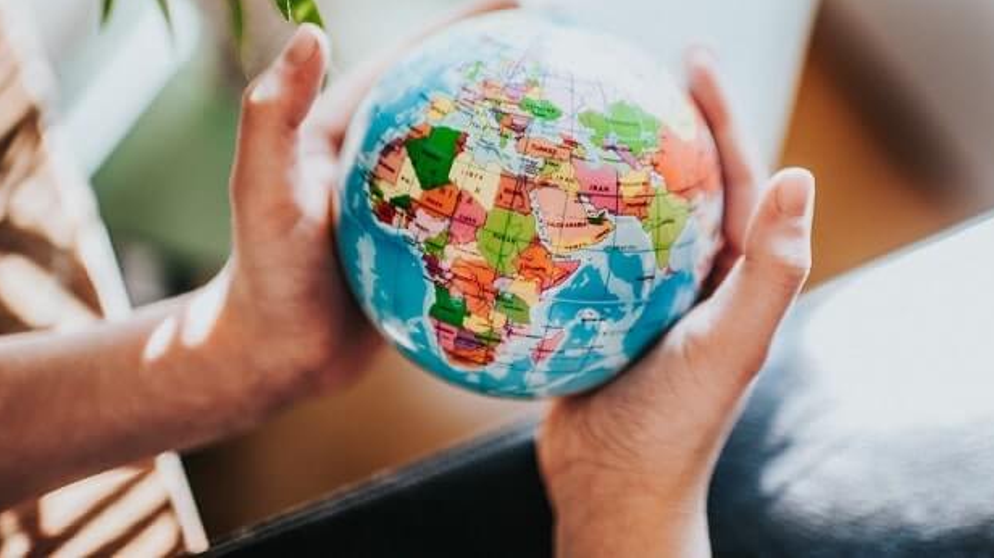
estimated depth of the globe at (x=528, y=205): 39.9 centimetres
measured depth of the point at (x=746, y=323): 40.5 centimetres
range to the point at (x=489, y=158): 40.1 centimetres
dist the point at (x=554, y=84) to the globe at (x=528, y=205): 3.5 centimetres
the point at (x=746, y=323) / the point at (x=586, y=302) distance: 4.3 centimetres
the point at (x=586, y=302) camera depth: 40.5 centimetres
